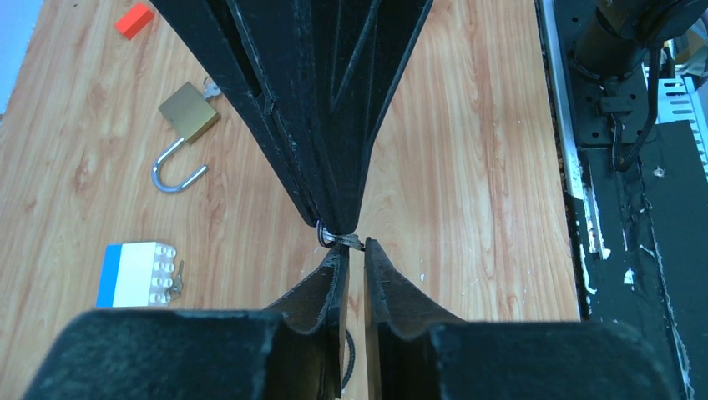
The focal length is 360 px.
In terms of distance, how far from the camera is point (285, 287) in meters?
0.36

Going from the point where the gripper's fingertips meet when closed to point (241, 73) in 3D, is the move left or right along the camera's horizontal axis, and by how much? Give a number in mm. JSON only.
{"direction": "left", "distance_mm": 25}

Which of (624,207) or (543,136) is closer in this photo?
(624,207)

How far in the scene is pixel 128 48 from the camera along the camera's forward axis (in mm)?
496

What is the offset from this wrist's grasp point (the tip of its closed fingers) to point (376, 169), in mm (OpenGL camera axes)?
(19, 54, -237)

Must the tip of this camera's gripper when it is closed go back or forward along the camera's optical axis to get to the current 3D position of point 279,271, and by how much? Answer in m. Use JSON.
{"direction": "forward", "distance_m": 0.222}

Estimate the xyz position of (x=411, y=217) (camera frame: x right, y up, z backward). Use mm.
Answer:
(51, -15, -366)

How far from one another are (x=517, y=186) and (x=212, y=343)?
369mm

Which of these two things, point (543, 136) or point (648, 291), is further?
point (543, 136)

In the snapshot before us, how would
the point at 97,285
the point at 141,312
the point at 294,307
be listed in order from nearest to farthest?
the point at 141,312
the point at 294,307
the point at 97,285

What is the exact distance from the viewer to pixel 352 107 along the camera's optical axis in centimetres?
9.7

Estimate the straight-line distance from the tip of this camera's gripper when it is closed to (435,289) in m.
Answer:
0.22

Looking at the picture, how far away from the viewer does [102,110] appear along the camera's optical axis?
1.547ft

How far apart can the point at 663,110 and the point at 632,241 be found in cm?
14.1

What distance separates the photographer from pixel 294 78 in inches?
2.91

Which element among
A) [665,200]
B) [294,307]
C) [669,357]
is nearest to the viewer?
[294,307]

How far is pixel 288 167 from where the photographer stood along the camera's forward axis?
0.09 metres

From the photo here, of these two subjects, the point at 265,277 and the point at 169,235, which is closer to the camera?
the point at 265,277

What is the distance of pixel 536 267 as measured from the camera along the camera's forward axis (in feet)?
1.09

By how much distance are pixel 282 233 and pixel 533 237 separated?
25.0cm

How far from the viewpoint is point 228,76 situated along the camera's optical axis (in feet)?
0.26

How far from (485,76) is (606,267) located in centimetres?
22.9

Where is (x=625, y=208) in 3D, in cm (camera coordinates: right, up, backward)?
(24.9, -0.5, -33.6)

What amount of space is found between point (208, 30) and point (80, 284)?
0.45 m

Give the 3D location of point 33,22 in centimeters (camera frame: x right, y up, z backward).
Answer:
(-49.8, 27.6, -54.6)

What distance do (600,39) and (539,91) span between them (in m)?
0.07

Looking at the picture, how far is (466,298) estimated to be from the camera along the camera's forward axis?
13.21 inches
